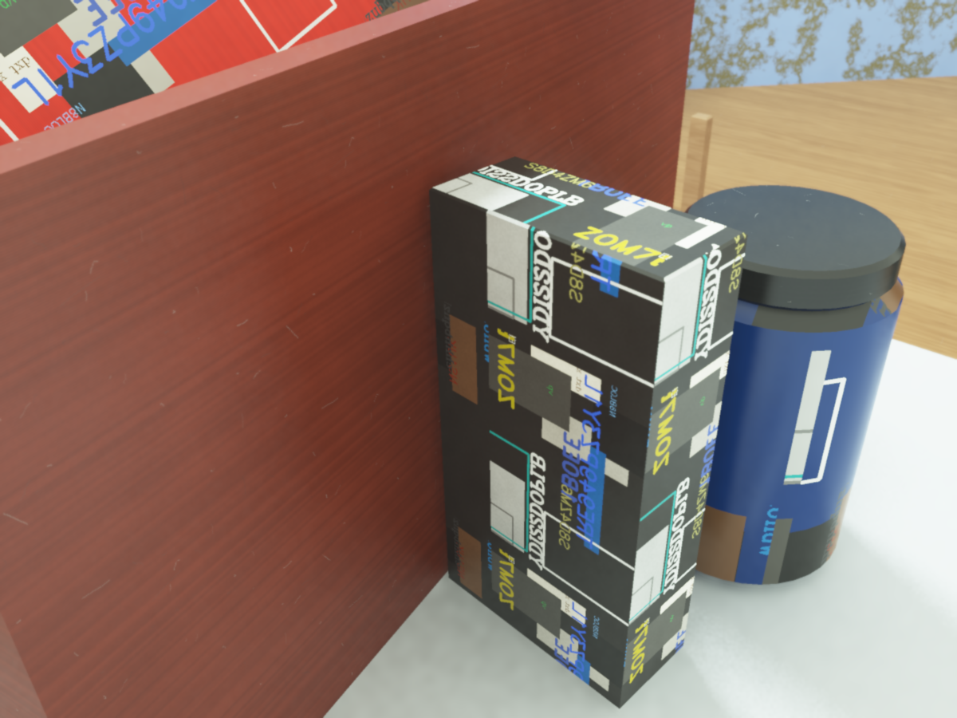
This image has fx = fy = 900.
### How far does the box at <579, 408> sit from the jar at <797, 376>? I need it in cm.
approximately 8.6 cm

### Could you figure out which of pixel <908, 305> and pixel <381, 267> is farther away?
pixel <908, 305>

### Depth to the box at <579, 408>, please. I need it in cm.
approximately 27.1 cm

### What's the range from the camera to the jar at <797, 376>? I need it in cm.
approximately 30.6 cm

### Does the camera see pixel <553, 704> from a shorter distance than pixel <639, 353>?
no

